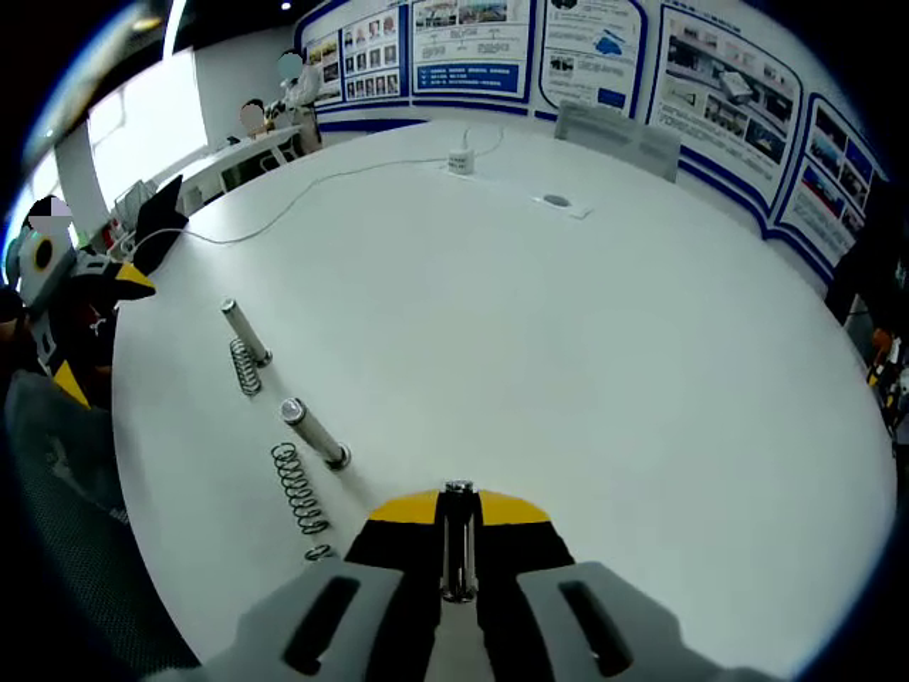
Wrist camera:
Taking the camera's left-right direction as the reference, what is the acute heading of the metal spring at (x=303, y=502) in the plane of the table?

56°

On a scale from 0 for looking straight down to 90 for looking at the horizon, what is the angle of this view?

40°

